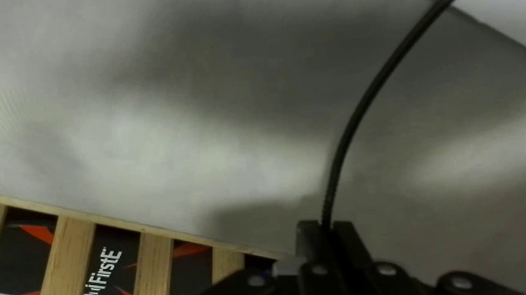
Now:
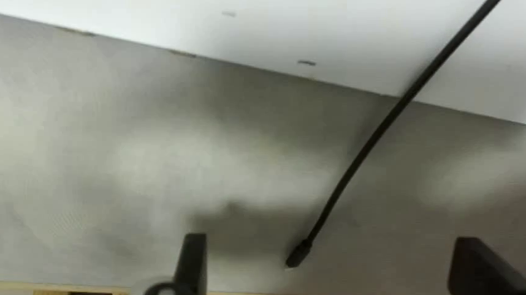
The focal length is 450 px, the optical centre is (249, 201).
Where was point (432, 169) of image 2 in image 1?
[468, 125]
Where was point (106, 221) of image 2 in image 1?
[54, 117]
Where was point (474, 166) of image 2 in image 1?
[514, 131]
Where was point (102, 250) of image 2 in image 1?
[44, 155]
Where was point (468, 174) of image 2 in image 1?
[504, 140]
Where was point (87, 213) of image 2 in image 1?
[29, 100]
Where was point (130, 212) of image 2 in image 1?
[89, 109]
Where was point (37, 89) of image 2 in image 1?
out of view
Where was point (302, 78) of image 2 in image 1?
out of view
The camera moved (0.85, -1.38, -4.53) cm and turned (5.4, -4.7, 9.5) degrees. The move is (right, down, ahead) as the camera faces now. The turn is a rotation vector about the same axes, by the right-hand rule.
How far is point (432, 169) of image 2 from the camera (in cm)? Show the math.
Same point in image 1: (468, 125)
Lens distortion: small
Corrected for the turn = (468, 125) rotated by (-5.4, 4.7, -9.5) degrees = (499, 127)
Disparity in x = 499 - 432 = 67 px
Pixels from centre = 499 - 249 = 250 px
Depth = (focal length * move right - pixels from centre * move ahead) / disparity = (450 * 0.85 - 250 * (-4.53)) / 67 = (382.5 - (-1132.5)) / 67 = 1515 / 67 = 22.6 cm
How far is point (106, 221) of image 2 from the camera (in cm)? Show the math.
Same point in image 1: (54, 117)
Lens distortion: small
Corrected for the turn = (54, 117) rotated by (-5.4, 4.7, -9.5) degrees = (91, 191)
Disparity in y = 191 - 221 = -30 px
Pixels from centre = 191 - 201 = -10 px
Depth = (focal length * move down - pixels from centre * move ahead) / disparity = (450 * (-1.38) - (-10) * (-4.53)) / (-30) = (-621 - 45.3) / (-30) = -666.3 / (-30) = 22.2 cm
